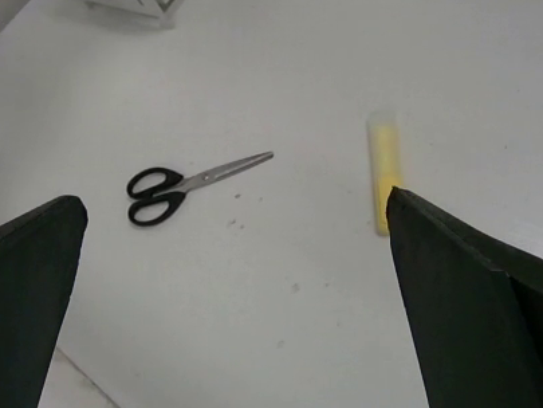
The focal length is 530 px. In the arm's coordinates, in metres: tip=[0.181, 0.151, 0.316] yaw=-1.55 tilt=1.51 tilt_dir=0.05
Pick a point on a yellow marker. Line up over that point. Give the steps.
Yellow marker: pixel (382, 132)
Where the gripper would land: (389, 395)
Error right in the image ≈ 0.028 m
Error up in the image ≈ 0.215 m
Image right, in the arm's axes = (cos(yaw), sin(yaw)) = (cos(-1.55), sin(-1.55)) = (0.021, -1.000)
Image up, in the arm's axes = (-sin(yaw), cos(yaw)) = (1.000, 0.021)
Move = error right * image right + error up * image up = 0.028 * (0.021, -1.000) + 0.215 * (1.000, 0.021) = (0.216, -0.023) m
New position = tip + move = (0.181, 0.151) + (0.216, -0.023) = (0.397, 0.128) m
Length of the move = sqrt(0.216^2 + (-0.023)^2) = 0.217 m
Already lined up (within 0.02 m)? 0.217 >= 0.02, so no
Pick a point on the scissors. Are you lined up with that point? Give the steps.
Scissors: pixel (172, 191)
Where the gripper would land: (389, 395)
Error right in the image ≈ -0.185 m
Error up in the image ≈ 0.199 m
Image right, in the arm's axes = (cos(yaw), sin(yaw)) = (cos(-1.55), sin(-1.55)) = (0.021, -1.000)
Image up, in the arm's axes = (-sin(yaw), cos(yaw)) = (1.000, 0.021)
Move = error right * image right + error up * image up = -0.185 * (0.021, -1.000) + 0.199 * (1.000, 0.021) = (0.195, 0.189) m
New position = tip + move = (0.181, 0.151) + (0.195, 0.189) = (0.376, 0.340) m
Length of the move = sqrt(0.195^2 + 0.189^2) = 0.272 m
Lined up (within 0.02 m)? 0.272 >= 0.02, so no
